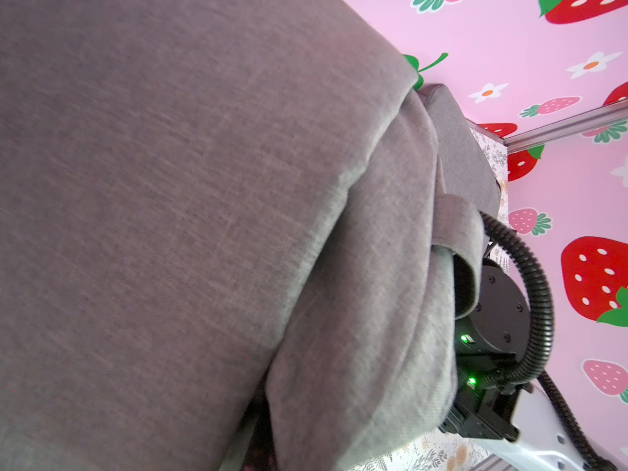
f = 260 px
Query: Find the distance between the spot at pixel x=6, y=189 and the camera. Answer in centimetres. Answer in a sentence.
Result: The spot at pixel x=6, y=189 lies at roughly 6.1 cm from the camera.
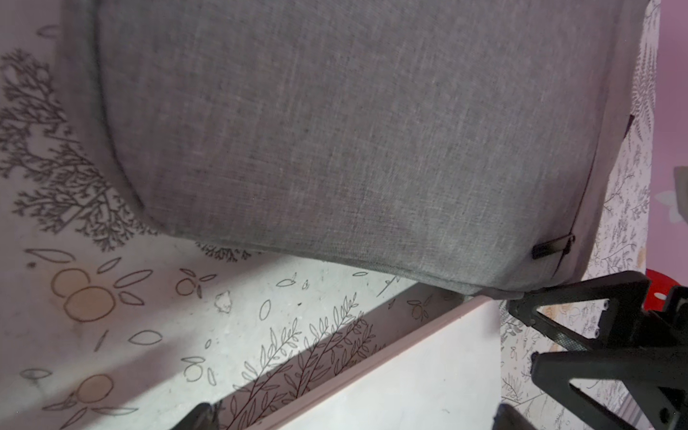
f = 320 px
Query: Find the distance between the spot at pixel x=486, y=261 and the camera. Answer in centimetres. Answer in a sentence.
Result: The spot at pixel x=486, y=261 lies at roughly 14.7 cm from the camera.
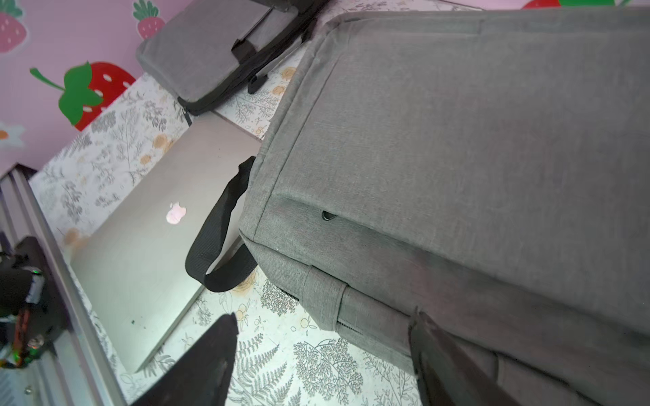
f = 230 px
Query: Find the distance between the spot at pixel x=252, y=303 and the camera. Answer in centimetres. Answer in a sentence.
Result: The spot at pixel x=252, y=303 lies at roughly 27.5 cm from the camera.
